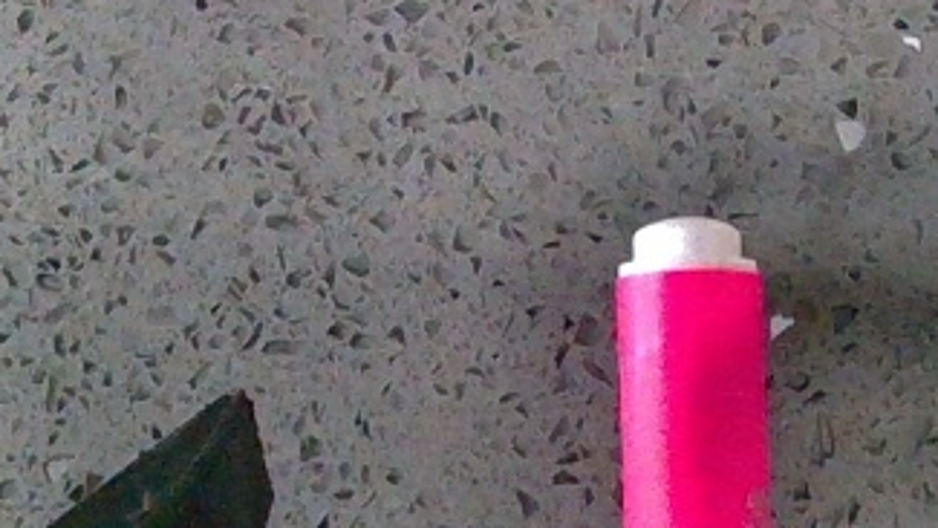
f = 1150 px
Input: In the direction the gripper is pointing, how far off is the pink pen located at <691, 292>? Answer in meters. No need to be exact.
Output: 0.02 m along the approach axis.
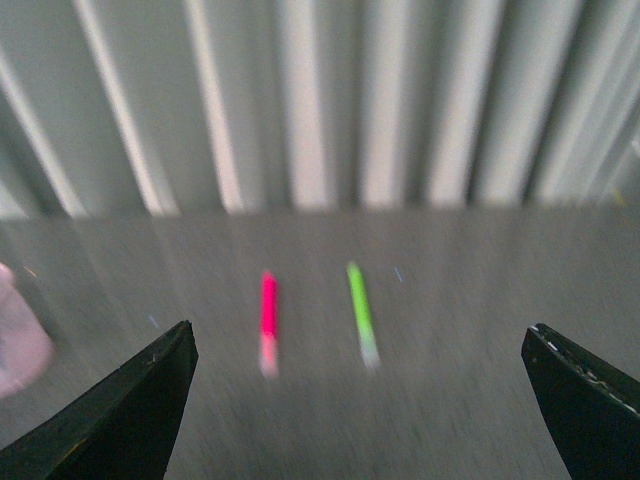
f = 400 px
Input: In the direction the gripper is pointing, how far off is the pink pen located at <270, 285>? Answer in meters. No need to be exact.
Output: 0.32 m along the approach axis.
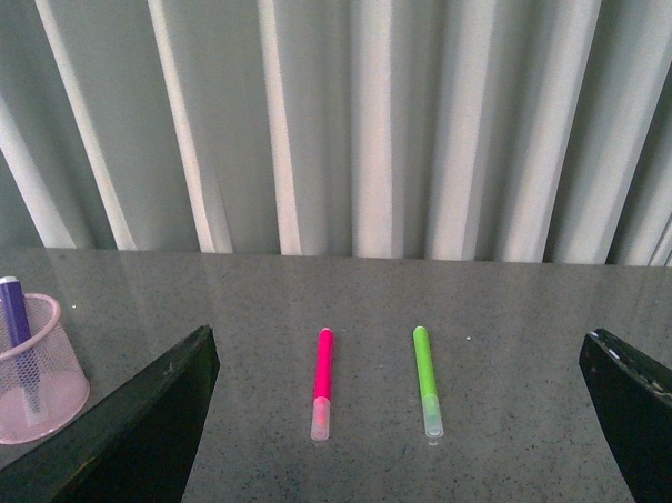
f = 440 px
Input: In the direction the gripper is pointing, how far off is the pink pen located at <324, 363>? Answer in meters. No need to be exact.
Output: 0.25 m along the approach axis.
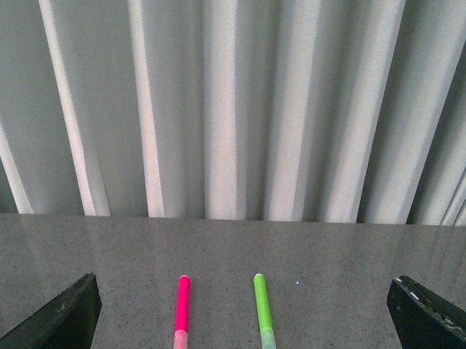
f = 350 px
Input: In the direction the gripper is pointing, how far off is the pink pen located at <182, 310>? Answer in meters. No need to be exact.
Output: 0.24 m along the approach axis.
